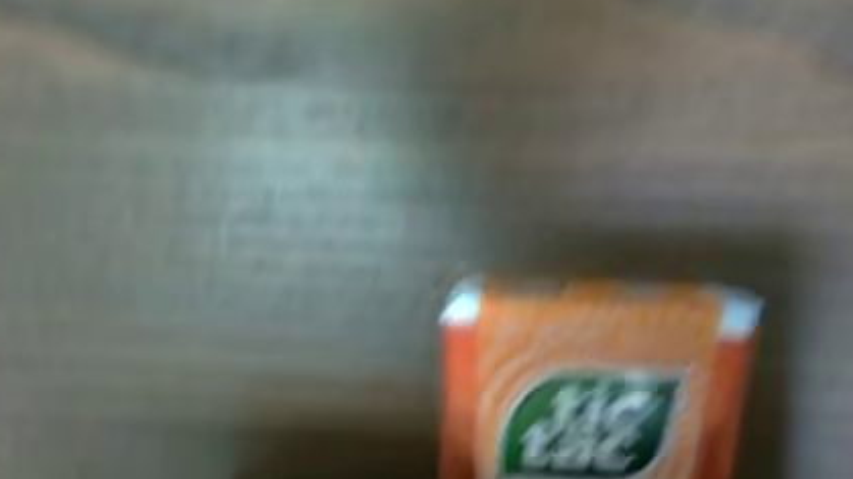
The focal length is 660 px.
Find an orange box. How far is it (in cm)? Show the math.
Pixel: (597, 369)
Edge pixels: (442, 473), (729, 477)
Apparent span = sqrt((729 - 442)^2 + (477 - 473)^2) = 287 px
Actual span ≈ 3.7 cm
Distance = focal length * actual span / apparent span = 660 * 3.7 / 287 = 8.5 cm
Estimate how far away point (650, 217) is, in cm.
9.1
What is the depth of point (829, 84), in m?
0.09
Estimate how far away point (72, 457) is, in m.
0.10
